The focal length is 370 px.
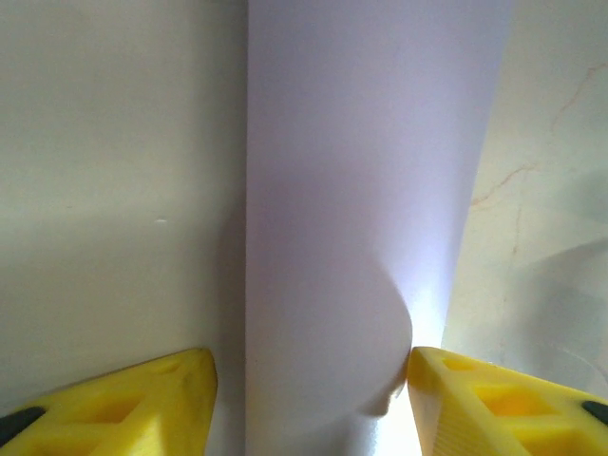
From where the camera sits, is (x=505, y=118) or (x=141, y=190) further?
(x=505, y=118)

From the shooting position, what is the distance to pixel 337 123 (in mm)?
75

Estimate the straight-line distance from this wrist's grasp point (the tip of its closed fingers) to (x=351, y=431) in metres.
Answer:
0.020

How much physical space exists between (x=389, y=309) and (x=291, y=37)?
0.063 meters

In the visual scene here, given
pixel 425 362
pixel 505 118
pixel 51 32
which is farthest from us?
pixel 505 118

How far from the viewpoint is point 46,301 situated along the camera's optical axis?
0.071m

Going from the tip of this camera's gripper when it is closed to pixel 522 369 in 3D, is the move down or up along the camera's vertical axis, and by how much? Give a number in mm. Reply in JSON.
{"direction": "down", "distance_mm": 38}

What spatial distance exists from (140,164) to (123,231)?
0.045 ft

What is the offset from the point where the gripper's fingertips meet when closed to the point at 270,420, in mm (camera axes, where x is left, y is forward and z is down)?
(10, -4, 12)

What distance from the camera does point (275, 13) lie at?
2.82 inches

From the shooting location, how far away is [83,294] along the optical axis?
74 millimetres

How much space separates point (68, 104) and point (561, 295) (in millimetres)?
222

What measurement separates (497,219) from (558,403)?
9.0 centimetres

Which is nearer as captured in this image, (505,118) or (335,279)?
(335,279)

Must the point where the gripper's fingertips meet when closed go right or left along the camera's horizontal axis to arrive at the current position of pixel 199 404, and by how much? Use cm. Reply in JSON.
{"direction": "left", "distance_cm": 2.5}

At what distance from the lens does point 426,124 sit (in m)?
0.086

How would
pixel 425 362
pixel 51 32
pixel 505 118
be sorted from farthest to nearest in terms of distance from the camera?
pixel 505 118
pixel 425 362
pixel 51 32

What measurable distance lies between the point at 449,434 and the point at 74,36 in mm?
97

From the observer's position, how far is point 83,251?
2.84 inches

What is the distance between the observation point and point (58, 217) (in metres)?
0.068

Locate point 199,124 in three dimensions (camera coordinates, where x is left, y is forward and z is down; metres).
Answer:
(0.022, 0.077, -0.021)

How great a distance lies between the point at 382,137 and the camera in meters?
0.079

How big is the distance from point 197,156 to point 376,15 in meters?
0.046

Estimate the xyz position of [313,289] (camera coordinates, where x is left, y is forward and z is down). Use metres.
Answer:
(-0.002, 0.081, 0.013)

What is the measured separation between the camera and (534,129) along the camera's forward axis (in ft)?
0.452

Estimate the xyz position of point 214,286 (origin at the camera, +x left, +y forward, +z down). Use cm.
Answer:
(2.1, 8.8, 1.4)
